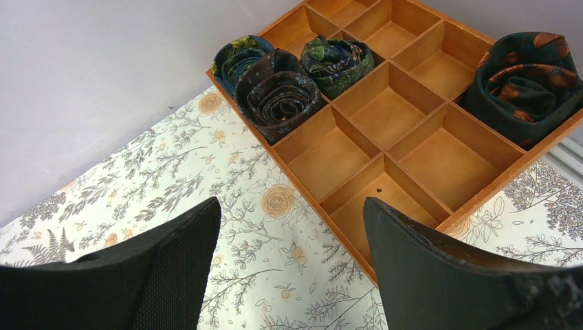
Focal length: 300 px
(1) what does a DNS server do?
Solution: It translates domain names into IP addresses.
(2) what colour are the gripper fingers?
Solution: black
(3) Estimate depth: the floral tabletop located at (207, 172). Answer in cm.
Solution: 39.7 cm
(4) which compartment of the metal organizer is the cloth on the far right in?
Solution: The organizer looks wooden, not metal, and that cloth is in a compartment along its right edge.
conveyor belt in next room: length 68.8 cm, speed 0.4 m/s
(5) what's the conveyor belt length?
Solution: 68.8 cm
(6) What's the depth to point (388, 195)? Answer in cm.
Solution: 31.5 cm
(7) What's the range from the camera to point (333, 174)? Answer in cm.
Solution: 34.2 cm
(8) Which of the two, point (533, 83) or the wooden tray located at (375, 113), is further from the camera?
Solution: the wooden tray located at (375, 113)
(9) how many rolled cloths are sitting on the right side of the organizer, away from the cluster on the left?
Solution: just one
